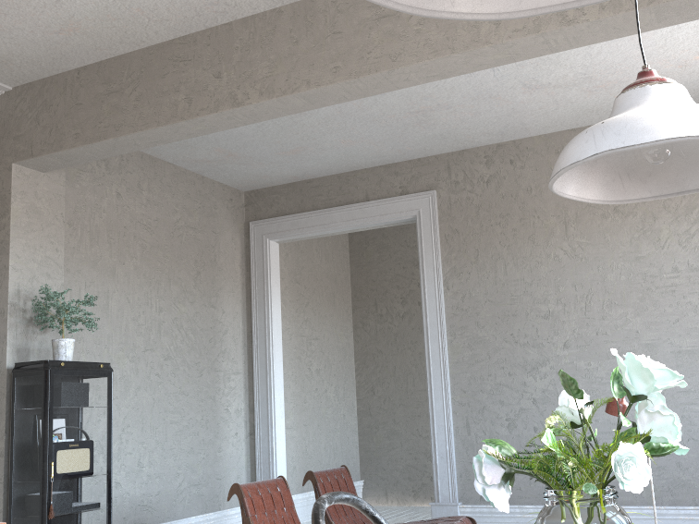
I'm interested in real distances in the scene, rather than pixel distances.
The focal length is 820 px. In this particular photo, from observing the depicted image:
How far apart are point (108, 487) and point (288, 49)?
9.59ft

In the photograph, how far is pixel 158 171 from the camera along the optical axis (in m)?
6.99

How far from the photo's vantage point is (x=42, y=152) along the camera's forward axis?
205 inches

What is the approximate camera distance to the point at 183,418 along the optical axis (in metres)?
6.89

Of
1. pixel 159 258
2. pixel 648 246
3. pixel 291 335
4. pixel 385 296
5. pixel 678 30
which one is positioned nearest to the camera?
pixel 678 30

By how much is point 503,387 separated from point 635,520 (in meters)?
1.39

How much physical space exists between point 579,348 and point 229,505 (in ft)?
11.0

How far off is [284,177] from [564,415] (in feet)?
21.9

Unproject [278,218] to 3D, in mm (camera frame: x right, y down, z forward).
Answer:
(-686, -421, 7920)

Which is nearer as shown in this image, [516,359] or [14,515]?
[14,515]

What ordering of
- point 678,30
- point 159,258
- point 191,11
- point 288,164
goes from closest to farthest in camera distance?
point 191,11
point 678,30
point 159,258
point 288,164

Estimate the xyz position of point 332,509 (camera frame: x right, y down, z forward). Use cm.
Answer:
(-11, 161, 531)

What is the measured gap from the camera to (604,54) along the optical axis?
537cm

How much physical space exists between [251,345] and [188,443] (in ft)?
4.25

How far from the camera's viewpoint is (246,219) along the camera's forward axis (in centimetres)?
813

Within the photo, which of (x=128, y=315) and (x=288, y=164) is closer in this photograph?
(x=128, y=315)

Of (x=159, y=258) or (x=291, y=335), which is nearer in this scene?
(x=159, y=258)

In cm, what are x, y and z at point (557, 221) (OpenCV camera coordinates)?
(170, -33, 675)

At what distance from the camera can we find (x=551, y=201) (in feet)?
22.3

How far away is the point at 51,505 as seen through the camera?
15.4 feet

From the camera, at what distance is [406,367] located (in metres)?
9.66

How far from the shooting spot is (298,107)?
15.1 ft

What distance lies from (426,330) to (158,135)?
314 cm
